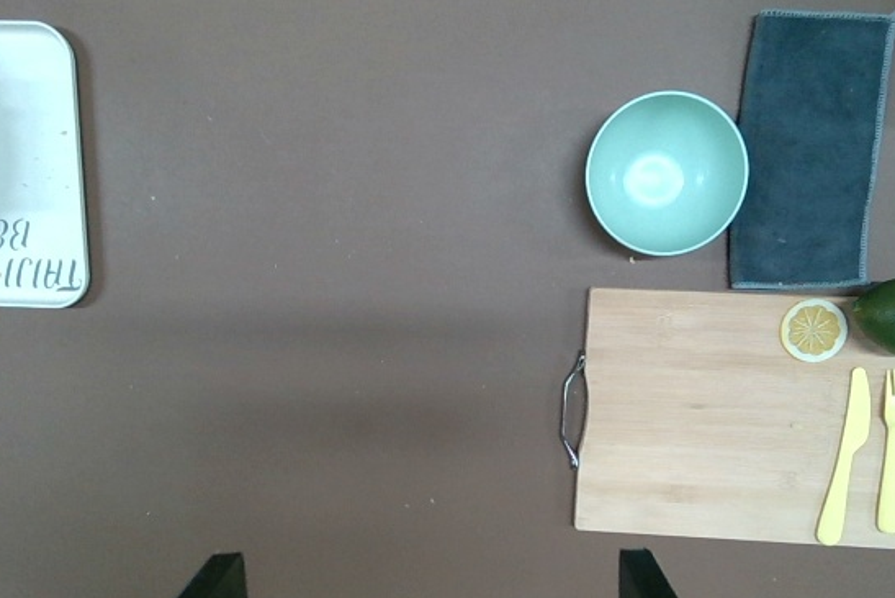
Judging by eye, the slice is 57.0 centimetres from the camera.
Judging by eye, the wooden cutting board is 59.5 centimetres from the camera.
Judging by eye, the plate seen at (x=17, y=171) is 60.7 centimetres from the camera.
To grasp the slice, the gripper must open about 5.8 centimetres.
